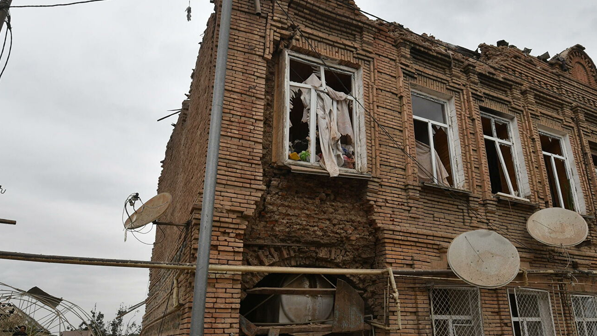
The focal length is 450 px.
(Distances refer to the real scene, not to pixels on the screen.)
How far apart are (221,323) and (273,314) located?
1.07 meters

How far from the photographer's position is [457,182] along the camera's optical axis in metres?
9.05

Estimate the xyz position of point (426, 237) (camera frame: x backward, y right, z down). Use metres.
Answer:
(-7.89, 2.31, 1.24)

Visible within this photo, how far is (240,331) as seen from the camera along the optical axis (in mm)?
6404

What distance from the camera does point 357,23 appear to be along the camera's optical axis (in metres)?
8.80

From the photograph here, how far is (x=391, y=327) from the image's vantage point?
698 centimetres

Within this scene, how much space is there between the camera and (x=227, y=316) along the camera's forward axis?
6.02 meters

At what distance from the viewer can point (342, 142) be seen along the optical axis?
8204 millimetres

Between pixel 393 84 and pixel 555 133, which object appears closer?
pixel 393 84

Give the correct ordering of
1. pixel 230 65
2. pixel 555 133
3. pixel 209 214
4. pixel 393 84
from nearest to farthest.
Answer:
pixel 209 214 < pixel 230 65 < pixel 393 84 < pixel 555 133

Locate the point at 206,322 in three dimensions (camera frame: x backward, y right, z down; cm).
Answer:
(-587, -120, 203)

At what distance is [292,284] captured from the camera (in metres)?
6.89

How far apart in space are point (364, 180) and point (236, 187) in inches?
91.7

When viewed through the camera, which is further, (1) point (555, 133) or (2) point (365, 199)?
(1) point (555, 133)

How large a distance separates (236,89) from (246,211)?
200 centimetres

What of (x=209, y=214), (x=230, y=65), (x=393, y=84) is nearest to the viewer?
(x=209, y=214)

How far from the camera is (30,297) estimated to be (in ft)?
40.8

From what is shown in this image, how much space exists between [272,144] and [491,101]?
5887mm

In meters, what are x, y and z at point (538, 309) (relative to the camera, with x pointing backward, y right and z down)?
(-8.78, 4.90, 2.89)

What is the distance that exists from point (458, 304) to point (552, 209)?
3.00m

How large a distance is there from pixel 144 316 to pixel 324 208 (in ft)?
28.9

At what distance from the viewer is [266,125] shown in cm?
749
